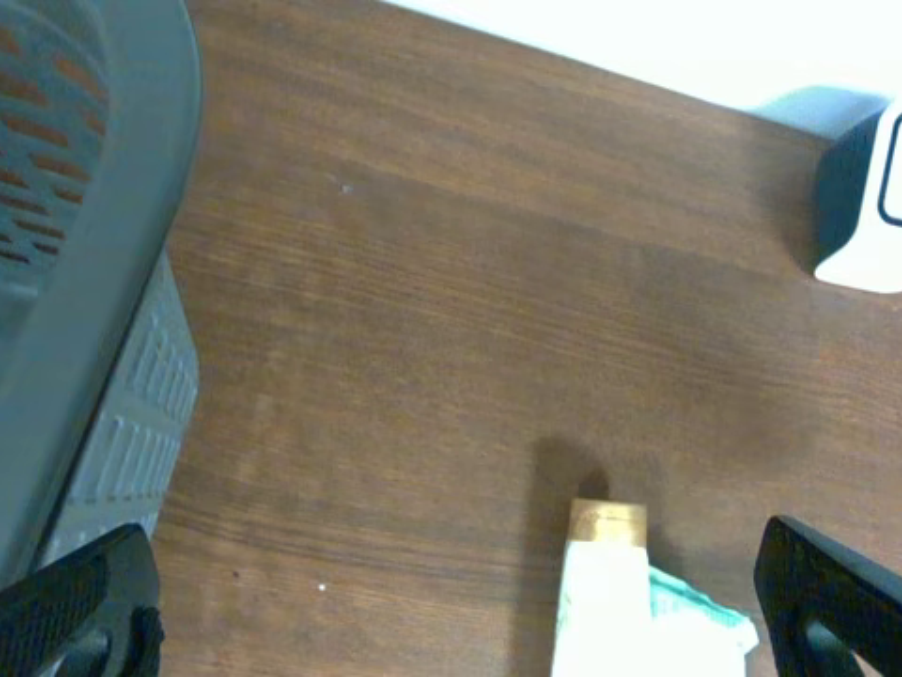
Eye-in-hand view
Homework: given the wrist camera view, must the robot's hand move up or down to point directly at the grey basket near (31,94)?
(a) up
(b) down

(a)

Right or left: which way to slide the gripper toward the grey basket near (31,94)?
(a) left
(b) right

(a)

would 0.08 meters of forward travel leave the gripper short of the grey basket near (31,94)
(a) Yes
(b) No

(a)

